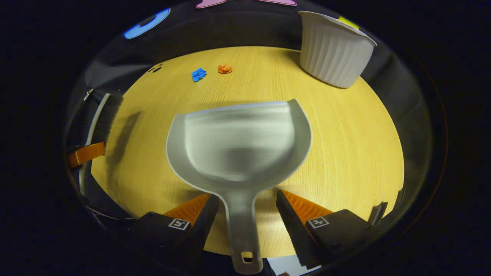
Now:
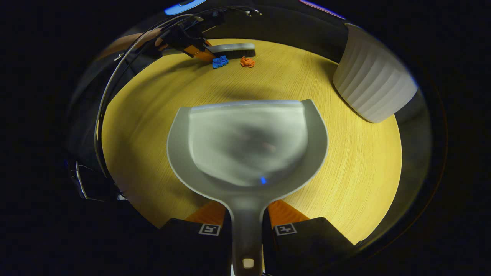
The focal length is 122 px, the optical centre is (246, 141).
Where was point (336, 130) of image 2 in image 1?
[322, 101]
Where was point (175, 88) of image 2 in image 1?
[165, 107]
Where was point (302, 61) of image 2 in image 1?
[268, 56]
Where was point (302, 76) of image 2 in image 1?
[275, 69]
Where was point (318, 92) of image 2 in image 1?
[294, 78]
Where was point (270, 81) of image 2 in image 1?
[252, 80]
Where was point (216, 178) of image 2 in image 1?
[251, 168]
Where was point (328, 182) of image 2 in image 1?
[338, 141]
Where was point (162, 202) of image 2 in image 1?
hidden
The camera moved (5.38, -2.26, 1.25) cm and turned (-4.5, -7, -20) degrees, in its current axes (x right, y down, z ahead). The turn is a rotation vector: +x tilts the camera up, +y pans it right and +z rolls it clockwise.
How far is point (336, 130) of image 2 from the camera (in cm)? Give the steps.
In image 1: (322, 101)
Lens distortion: too large to triangulate
Depth by eye ≈ 17.4 cm
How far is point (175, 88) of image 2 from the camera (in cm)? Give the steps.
In image 1: (165, 107)
Lens distortion: too large to triangulate
Depth by eye ≈ 23.8 cm
